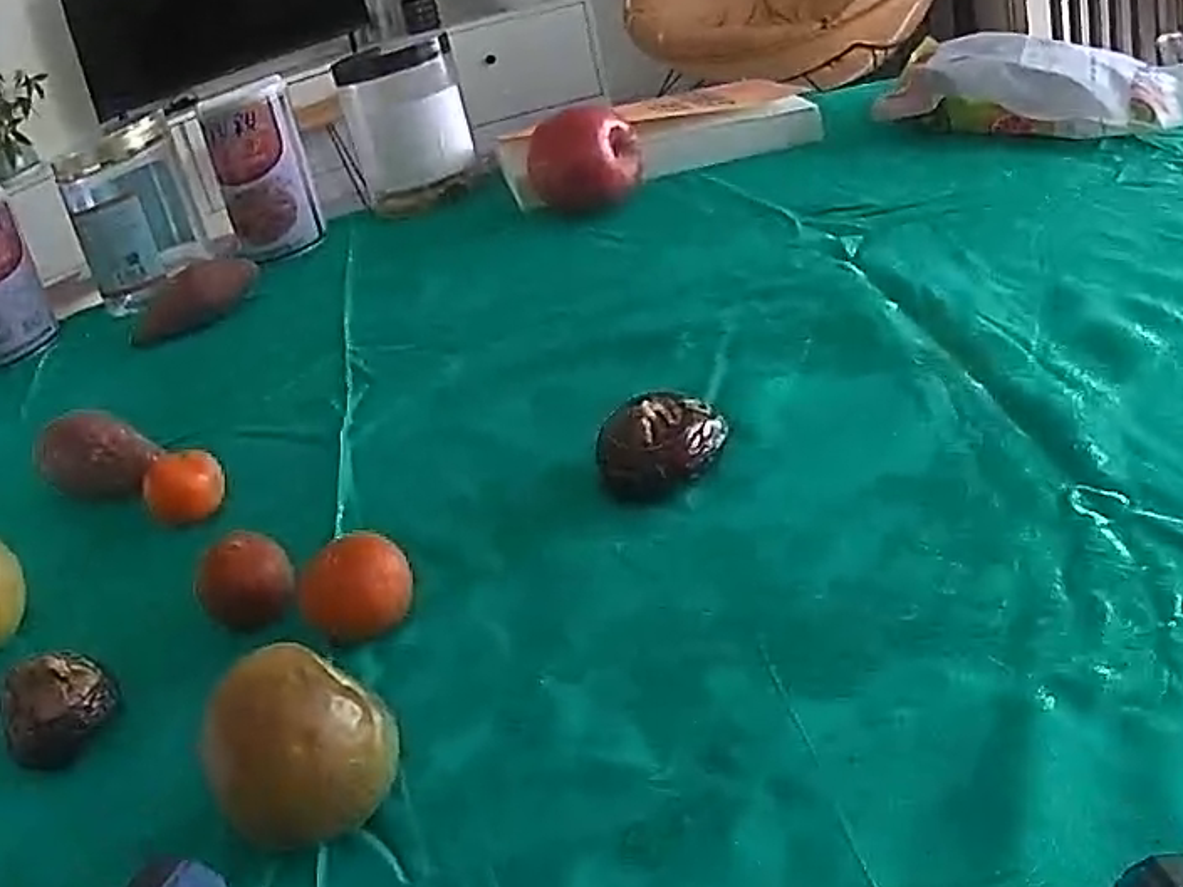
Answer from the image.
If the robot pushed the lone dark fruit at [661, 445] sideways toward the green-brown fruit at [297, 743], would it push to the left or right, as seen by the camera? left
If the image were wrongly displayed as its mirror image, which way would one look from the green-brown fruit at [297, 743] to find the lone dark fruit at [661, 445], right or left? left
